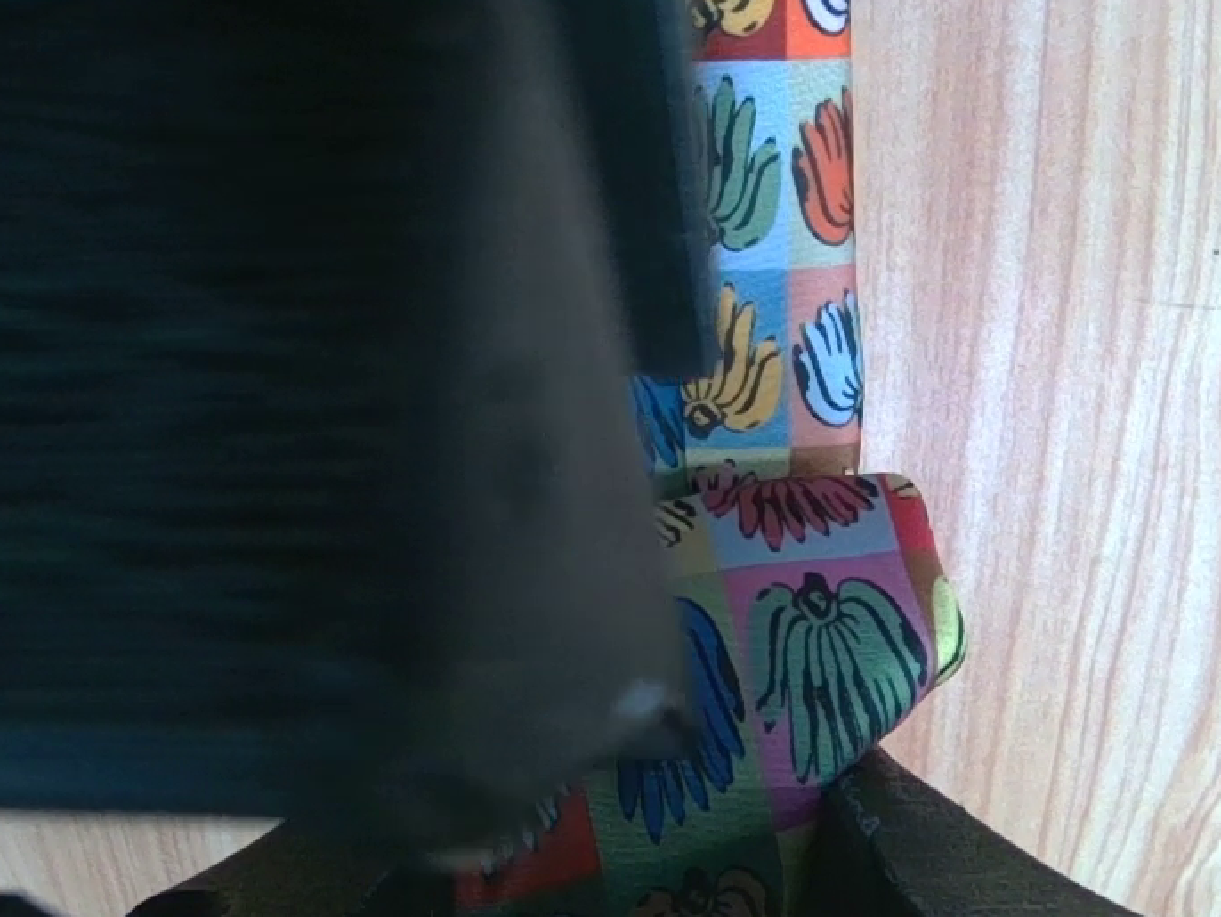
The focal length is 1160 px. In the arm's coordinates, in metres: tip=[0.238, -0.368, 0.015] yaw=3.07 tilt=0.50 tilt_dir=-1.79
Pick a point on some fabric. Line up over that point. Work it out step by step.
Fabric: at (639, 894)
Where the gripper would land: (645, 691)
Offset right in the image ≈ -0.004 m
Offset up in the image ≈ 0.004 m
Image right, in the arm's axes = (cos(yaw), sin(yaw)) = (cos(3.07), sin(3.07)) = (-0.997, 0.072)
Image up, in the arm's axes = (-sin(yaw), cos(yaw)) = (-0.072, -0.997)
Move = offset right × image right + offset up × image up = -0.004 × (-0.997, 0.072) + 0.004 × (-0.072, -0.997) = (0.004, -0.004) m
Target = tip + move = (0.238, -0.368) + (0.004, -0.004) = (0.242, -0.372) m
Length of the move = √(0.004² + (-0.004)²) = 0.006 m
Lined up to begin with (within 0.02 m)? 0.006 < 0.02, so yes
